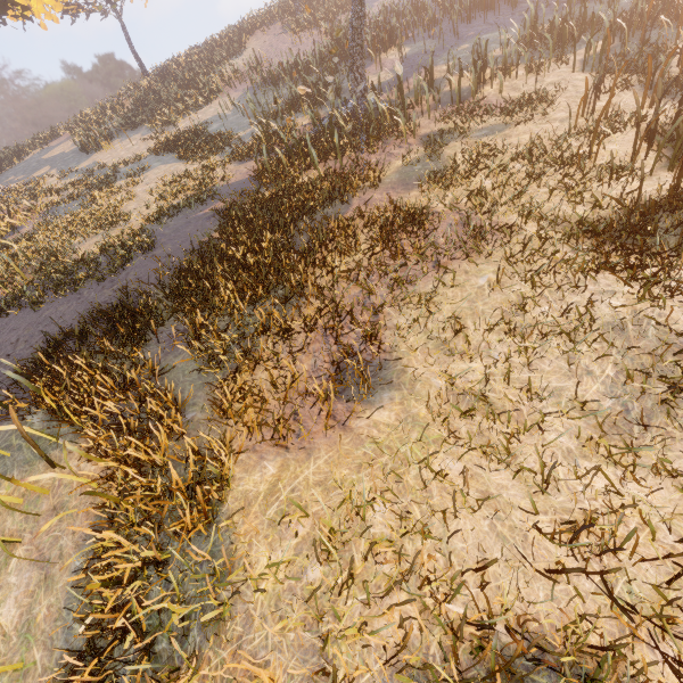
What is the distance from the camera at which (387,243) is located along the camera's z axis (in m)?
7.04

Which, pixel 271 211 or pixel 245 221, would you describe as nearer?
pixel 245 221

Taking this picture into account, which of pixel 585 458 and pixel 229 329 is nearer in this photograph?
pixel 585 458

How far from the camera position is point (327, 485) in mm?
4002

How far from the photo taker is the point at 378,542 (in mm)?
3246

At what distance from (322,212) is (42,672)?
8.78 meters

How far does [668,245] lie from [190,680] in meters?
7.56

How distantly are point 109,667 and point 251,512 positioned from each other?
1.95 meters

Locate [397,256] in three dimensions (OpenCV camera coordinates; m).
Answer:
(1.03, -1.57, 6.72)

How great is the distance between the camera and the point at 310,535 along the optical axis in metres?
3.57

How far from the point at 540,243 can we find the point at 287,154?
30.9ft

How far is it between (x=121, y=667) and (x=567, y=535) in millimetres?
4313

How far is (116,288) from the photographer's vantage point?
873 cm

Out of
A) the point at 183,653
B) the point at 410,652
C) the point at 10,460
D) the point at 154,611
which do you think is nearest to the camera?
the point at 410,652

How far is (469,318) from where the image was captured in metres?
5.46

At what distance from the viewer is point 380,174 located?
9.64m

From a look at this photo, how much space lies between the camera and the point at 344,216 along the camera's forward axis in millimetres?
7938

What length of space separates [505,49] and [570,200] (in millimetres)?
9250

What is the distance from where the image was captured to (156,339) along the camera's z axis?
6719 mm

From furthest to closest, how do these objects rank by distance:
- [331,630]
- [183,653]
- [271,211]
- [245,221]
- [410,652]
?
1. [271,211]
2. [245,221]
3. [183,653]
4. [331,630]
5. [410,652]

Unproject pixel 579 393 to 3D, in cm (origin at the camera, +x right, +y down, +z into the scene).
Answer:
(279, 60, 434)

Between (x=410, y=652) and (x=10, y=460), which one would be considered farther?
(x=10, y=460)

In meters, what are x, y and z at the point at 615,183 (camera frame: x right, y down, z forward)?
(4.90, -2.83, 6.64)
